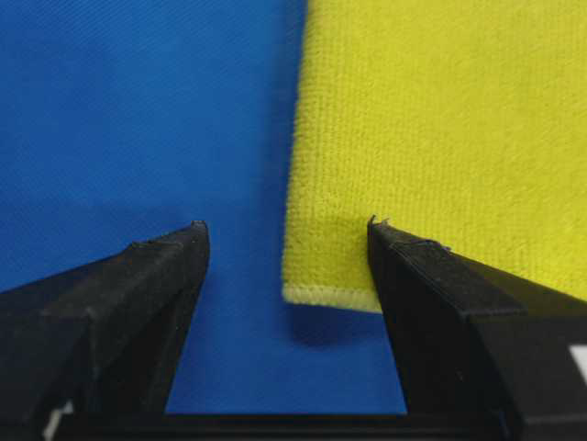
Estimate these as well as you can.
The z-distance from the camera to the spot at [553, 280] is 0.15 m.
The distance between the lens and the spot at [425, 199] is 0.15 m.
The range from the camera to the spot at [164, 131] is 0.15 m.
